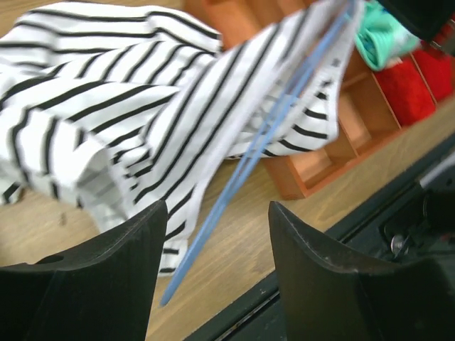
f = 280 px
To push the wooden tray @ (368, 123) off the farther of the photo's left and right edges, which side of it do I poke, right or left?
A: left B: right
B
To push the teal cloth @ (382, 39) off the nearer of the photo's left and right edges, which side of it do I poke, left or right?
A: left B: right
A
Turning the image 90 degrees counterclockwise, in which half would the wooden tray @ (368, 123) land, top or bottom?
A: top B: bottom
A
